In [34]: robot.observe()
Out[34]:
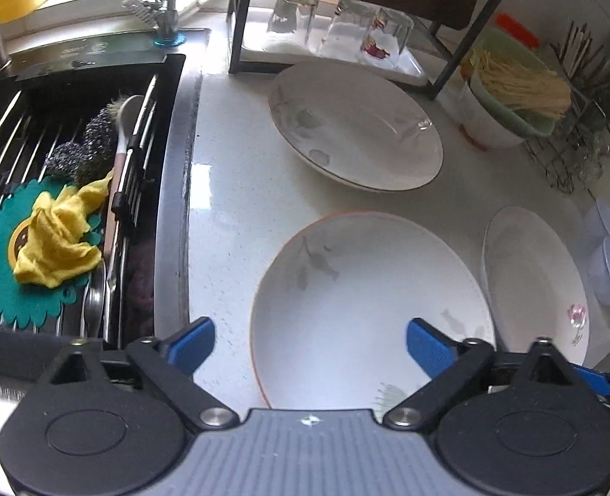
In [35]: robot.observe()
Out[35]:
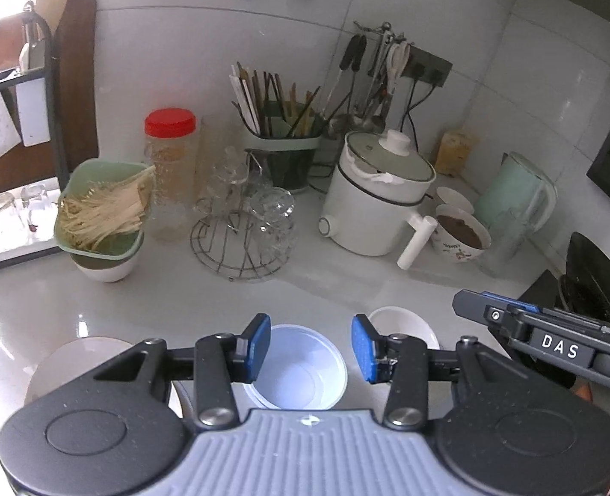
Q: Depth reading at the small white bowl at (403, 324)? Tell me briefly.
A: About 0.461 m from the camera.
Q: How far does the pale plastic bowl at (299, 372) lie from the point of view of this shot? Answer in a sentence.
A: That's 0.394 m.
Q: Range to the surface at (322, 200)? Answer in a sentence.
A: The depth is 0.702 m.
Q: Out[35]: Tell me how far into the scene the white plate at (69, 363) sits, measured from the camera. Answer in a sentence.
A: That's 0.275 m.
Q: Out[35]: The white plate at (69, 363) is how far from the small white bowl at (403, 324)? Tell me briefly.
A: About 0.458 m apart.
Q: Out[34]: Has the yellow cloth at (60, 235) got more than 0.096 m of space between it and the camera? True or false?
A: True.
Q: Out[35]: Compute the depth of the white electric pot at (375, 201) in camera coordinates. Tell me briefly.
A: Maybe 0.509 m.
